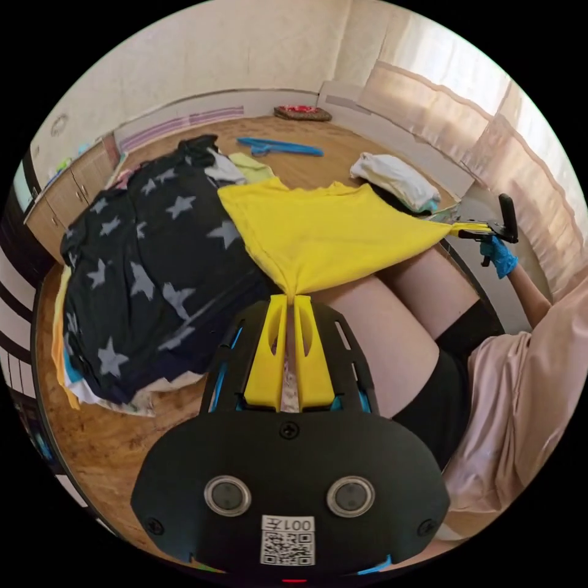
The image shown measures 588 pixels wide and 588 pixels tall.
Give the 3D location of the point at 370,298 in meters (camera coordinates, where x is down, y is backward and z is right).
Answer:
(0.000, -0.252, 0.115)

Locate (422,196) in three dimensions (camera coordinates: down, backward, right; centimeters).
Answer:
(-34.9, -43.6, 43.7)

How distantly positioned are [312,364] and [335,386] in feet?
0.049

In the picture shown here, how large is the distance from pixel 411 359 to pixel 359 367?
0.190 meters

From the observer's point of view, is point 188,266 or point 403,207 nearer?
point 188,266

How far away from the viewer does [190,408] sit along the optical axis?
0.679 meters

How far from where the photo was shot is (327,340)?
8.7 cm

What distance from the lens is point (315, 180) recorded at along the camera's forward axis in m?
0.540

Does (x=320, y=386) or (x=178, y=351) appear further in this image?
(x=178, y=351)

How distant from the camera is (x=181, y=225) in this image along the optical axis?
0.985 ft

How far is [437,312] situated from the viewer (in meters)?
0.298

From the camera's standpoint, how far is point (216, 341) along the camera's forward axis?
292 mm

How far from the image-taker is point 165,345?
239 millimetres

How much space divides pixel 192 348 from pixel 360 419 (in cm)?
30.2

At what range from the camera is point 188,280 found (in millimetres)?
266

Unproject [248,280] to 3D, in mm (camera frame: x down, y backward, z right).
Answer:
(-30, -284, -79)

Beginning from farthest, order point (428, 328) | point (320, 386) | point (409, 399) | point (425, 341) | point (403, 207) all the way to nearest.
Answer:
point (403, 207) > point (428, 328) > point (425, 341) > point (409, 399) > point (320, 386)

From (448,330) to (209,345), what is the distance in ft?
1.559

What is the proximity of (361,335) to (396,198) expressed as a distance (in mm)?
612

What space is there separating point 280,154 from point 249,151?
0.157 metres

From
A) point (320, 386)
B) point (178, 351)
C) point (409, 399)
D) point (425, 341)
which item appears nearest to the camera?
point (320, 386)

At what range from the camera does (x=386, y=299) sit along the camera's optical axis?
0.253 meters

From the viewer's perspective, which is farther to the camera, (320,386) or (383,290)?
(383,290)
